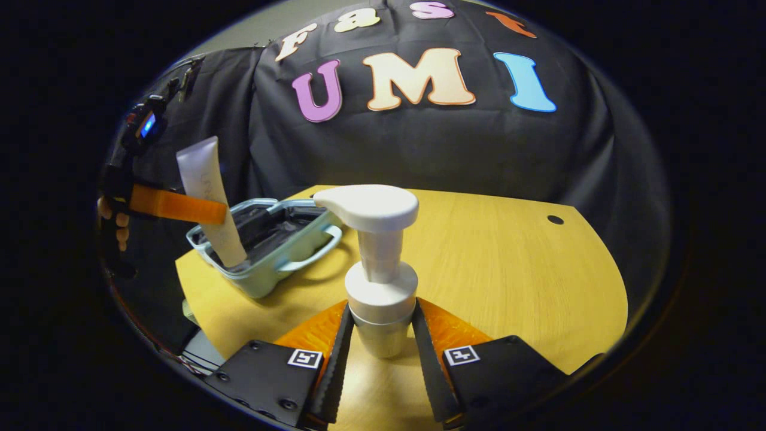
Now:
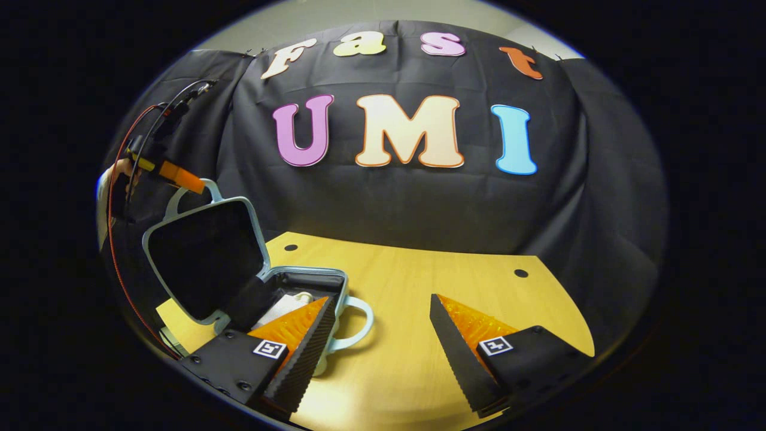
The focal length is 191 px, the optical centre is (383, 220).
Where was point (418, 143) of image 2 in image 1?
[425, 86]
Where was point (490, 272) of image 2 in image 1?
[519, 215]
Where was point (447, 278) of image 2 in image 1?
[469, 219]
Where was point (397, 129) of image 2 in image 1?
[403, 77]
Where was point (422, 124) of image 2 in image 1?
[427, 70]
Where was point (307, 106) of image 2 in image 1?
[319, 72]
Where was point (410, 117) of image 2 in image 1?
[414, 66]
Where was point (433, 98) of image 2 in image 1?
[433, 50]
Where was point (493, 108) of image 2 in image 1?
[495, 54]
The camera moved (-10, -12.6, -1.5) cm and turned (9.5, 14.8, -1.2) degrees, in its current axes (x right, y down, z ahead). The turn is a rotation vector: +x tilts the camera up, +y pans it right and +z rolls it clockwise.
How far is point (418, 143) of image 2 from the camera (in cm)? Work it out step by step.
Same point in image 1: (425, 86)
Lens distortion: too large to triangulate
Depth ≈ 58.0 cm
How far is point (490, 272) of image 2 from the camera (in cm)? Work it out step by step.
Same point in image 1: (519, 215)
Lens distortion: too large to triangulate
Depth ≈ 54.9 cm
